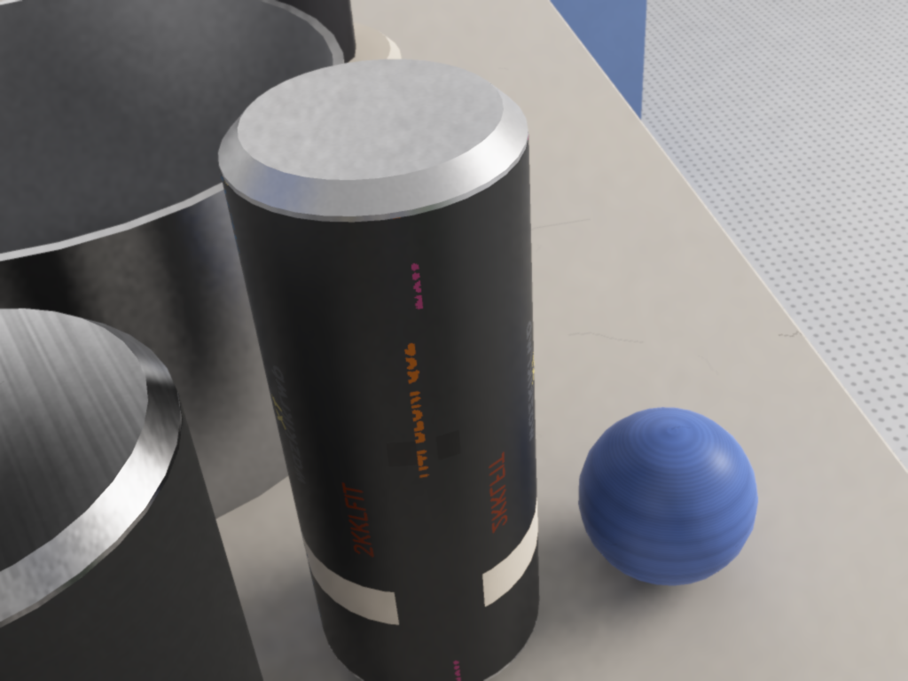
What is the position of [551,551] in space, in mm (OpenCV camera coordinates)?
(25, 54, 275)

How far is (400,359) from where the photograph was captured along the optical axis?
7.02 inches

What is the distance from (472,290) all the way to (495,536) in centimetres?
6.2

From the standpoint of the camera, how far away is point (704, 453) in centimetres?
24.2

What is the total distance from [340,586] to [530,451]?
0.049 meters

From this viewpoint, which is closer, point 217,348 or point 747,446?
point 217,348

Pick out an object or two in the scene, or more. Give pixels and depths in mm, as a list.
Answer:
- ball (668, 497): 238 mm

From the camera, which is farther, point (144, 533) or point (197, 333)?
point (197, 333)

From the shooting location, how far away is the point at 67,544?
0.141 metres

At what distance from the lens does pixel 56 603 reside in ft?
0.457

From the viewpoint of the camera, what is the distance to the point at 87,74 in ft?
1.216

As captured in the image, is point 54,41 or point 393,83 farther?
point 54,41

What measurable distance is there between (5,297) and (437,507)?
10.6 cm

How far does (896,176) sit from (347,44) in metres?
1.970

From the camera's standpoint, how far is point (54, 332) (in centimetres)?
17.6

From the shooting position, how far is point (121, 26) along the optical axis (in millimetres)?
362

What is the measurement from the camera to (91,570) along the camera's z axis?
142mm

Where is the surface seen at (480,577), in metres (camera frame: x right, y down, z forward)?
(0.005, 0.049, 0.219)
